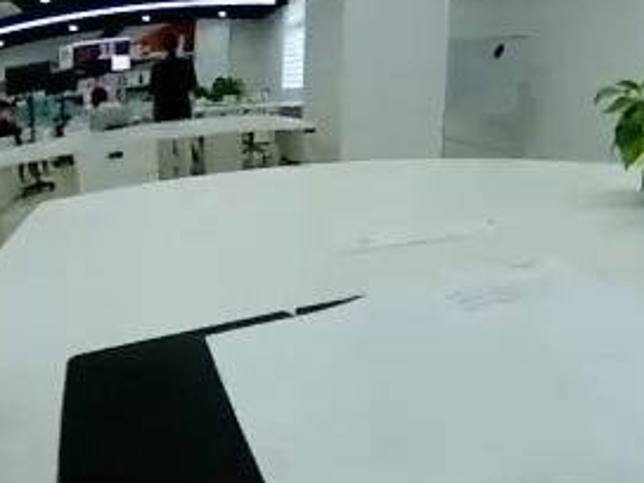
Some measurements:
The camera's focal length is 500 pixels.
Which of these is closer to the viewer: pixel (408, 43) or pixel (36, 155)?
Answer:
Pixel (36, 155).
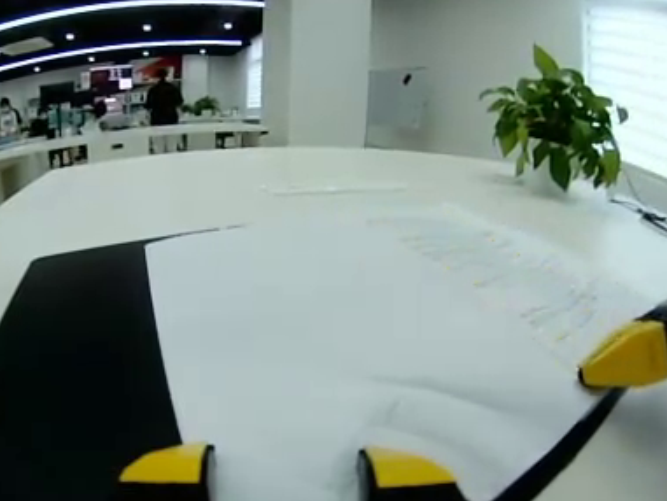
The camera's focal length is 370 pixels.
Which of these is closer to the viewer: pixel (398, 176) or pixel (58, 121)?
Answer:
Pixel (398, 176).
